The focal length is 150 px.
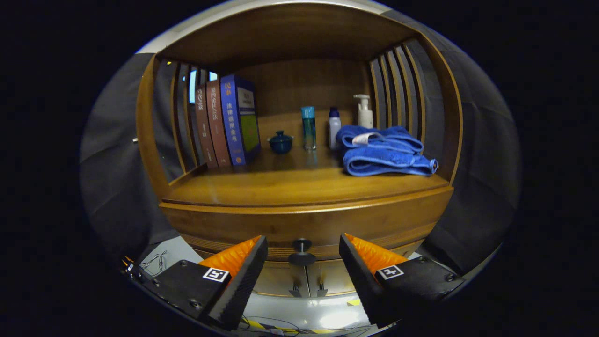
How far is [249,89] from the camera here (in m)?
0.394

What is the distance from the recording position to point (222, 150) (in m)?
0.365

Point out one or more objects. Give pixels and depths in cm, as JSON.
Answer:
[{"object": "wooden countertop", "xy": [281, 187], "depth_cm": 24.5}, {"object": "shut drawer", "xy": [299, 224], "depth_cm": 18.9}]

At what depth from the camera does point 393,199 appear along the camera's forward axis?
0.180m

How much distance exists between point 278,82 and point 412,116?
0.437m

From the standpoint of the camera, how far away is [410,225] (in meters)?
0.199

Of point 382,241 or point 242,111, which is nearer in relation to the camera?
point 382,241

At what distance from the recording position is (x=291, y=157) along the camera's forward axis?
401mm

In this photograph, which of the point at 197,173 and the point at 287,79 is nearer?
the point at 197,173

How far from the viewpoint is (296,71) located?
413mm

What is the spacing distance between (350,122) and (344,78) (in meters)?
0.189

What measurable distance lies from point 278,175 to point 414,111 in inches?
13.54

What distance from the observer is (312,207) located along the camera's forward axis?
0.190 m

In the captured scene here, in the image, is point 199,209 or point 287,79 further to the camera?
point 287,79

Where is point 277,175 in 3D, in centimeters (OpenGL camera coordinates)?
(-4.8, -0.2, -29.2)

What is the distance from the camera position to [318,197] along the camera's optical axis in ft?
0.675

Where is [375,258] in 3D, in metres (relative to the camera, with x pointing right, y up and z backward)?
(0.053, -0.070, -0.087)

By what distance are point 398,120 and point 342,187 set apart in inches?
11.24
